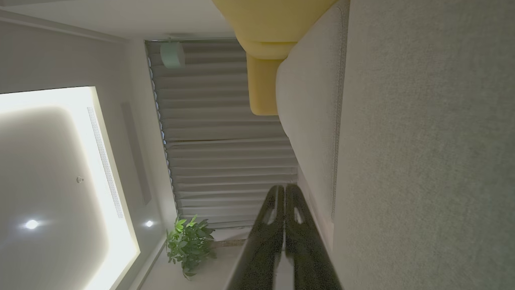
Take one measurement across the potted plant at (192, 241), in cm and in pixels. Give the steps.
Real size ≈ 71.2 cm
Endpoints: (169, 261), (209, 228)
Size in pixels = √((209 - 169)² + (261 - 228)²) = 52 px
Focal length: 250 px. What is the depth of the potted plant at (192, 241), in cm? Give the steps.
Distance = focal length · real size / size in pixels = 250 · 71.2 / 52 = 342.3 cm
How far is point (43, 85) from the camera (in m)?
2.135
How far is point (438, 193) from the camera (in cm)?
16.1
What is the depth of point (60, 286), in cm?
227.9
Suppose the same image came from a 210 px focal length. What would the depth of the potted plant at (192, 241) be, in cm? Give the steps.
Distance = focal length · real size / size in pixels = 210 · 71.2 / 52 = 287.5 cm
